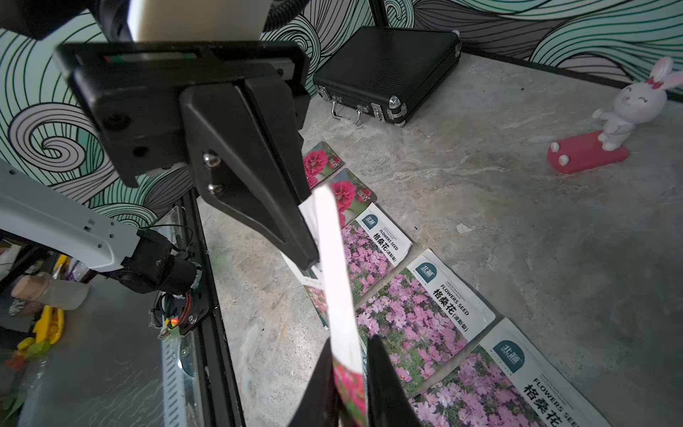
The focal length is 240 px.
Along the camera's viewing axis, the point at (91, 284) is 66 cm out.
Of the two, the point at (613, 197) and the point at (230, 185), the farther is the point at (613, 197).
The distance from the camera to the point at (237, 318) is 42 cm.
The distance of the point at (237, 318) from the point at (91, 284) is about 56 cm.
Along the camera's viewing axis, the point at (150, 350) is 46 cm out.
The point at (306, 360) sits 34 cm from the camera.
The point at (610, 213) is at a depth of 29 cm.
